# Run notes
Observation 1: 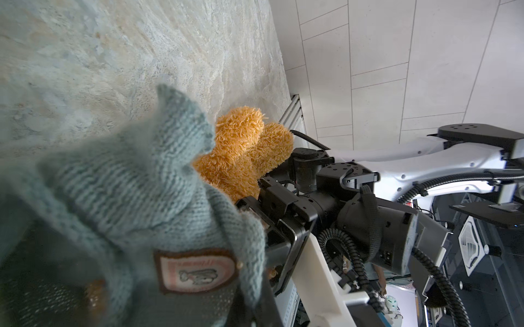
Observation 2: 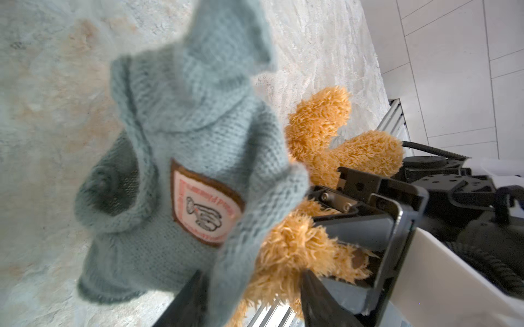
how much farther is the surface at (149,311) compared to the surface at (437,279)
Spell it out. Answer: seventy-one millimetres
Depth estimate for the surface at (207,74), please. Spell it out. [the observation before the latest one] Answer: two hundred ninety-nine millimetres
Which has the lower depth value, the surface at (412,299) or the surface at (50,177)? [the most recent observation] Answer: the surface at (412,299)
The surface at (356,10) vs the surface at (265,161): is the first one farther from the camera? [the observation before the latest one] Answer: yep
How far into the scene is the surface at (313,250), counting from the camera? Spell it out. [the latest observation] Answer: ninety-one millimetres
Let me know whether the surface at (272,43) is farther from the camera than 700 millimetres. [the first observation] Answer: nope
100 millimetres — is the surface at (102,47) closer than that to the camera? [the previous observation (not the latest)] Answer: nope
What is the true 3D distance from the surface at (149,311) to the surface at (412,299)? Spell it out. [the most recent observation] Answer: two hundred five millimetres
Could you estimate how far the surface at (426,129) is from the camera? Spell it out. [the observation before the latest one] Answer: five hundred forty-eight millimetres
